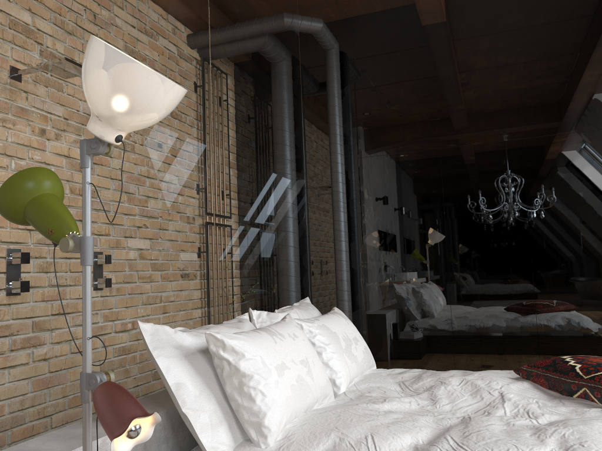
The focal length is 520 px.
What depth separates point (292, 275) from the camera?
12.0 ft

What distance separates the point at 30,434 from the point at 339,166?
11.4 ft

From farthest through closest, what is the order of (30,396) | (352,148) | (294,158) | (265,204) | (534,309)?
1. (352,148)
2. (534,309)
3. (294,158)
4. (265,204)
5. (30,396)

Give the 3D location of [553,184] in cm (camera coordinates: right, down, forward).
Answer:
(205, -34, 424)

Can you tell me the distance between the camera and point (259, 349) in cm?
184

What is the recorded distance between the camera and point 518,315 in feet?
14.0

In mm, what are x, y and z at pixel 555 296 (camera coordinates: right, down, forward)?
(2035, 567, 4172)

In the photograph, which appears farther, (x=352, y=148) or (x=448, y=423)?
(x=352, y=148)

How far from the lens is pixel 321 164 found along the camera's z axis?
195 inches

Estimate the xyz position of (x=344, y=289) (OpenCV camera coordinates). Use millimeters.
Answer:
(381, 560, 4536)

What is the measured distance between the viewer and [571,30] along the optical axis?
4271mm

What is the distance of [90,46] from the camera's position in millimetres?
1235

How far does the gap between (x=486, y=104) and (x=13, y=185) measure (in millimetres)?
3995

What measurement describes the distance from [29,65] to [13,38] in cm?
9

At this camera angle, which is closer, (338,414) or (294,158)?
(338,414)

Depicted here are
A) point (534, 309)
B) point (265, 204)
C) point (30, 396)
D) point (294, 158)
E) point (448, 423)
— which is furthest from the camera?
point (534, 309)

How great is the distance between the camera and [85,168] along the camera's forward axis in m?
1.36

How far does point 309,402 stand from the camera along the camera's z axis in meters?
1.97

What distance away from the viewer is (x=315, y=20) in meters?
4.32

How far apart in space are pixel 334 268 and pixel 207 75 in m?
2.55

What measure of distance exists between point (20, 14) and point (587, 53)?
4.17 metres

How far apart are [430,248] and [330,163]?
1.16 metres

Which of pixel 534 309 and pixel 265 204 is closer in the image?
pixel 265 204
